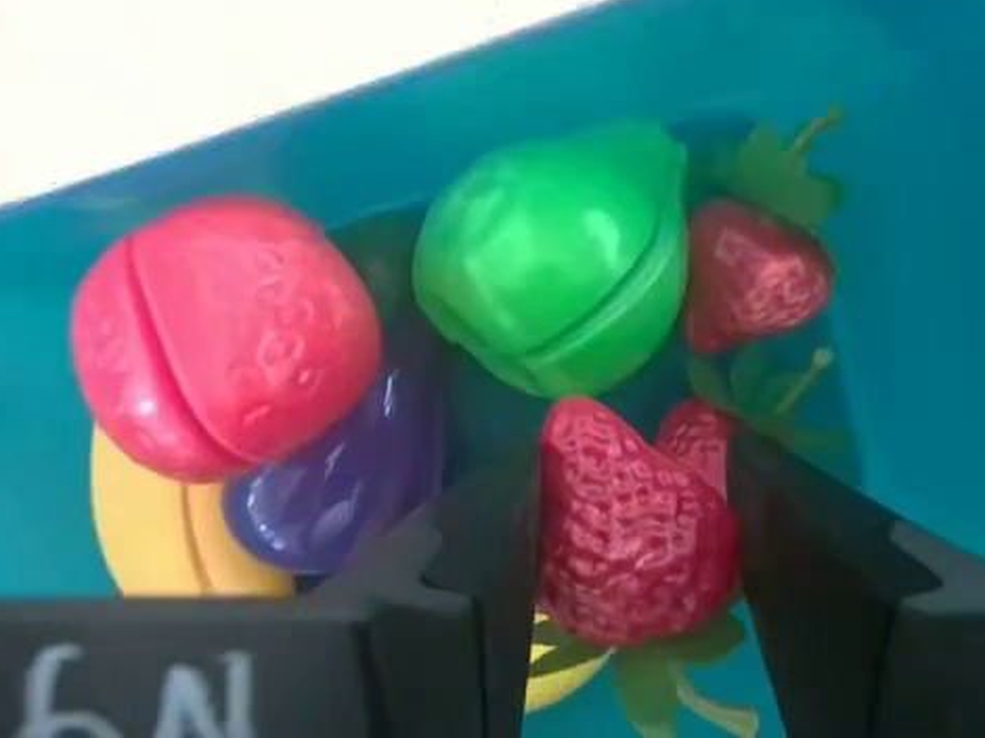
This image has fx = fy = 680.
deeper of the banana at (174, 556) and the red round fruit at (227, 342)	The banana
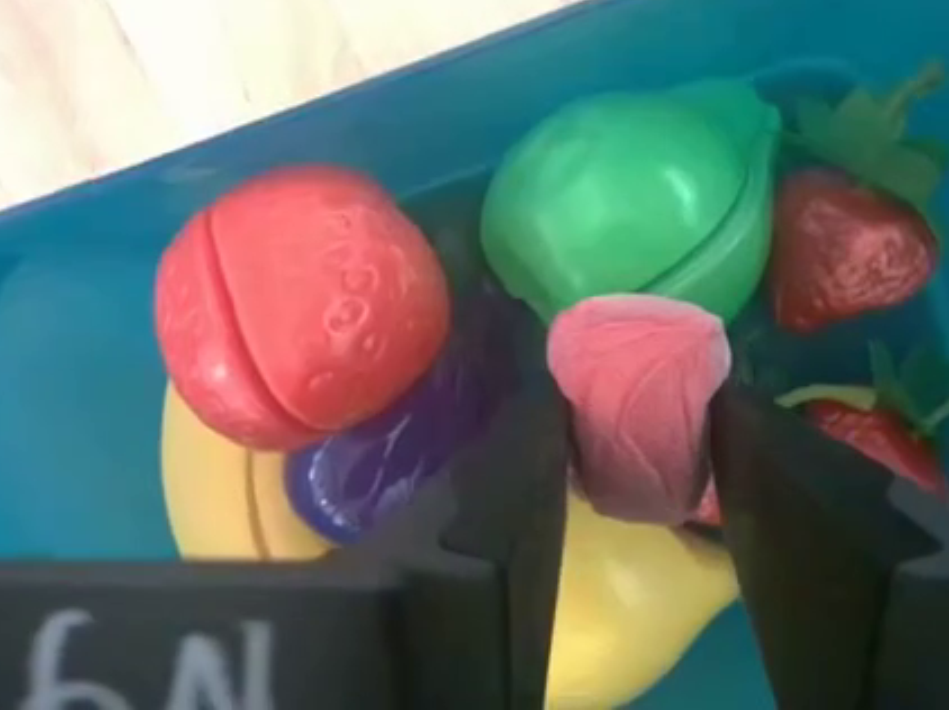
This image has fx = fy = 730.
deeper of the small round pink-red toy fruit and the blue tupperware	The blue tupperware
